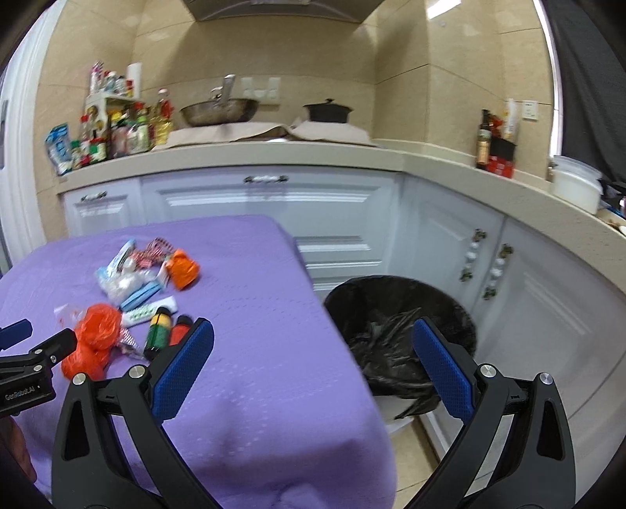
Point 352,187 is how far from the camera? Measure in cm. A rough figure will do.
69 cm.
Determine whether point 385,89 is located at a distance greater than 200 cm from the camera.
No.
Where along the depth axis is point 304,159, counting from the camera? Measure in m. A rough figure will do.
0.62 m.
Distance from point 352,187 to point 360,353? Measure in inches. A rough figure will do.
18 in.
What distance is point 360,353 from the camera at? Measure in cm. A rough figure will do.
46 cm.
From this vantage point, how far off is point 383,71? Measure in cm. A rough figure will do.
91 cm.
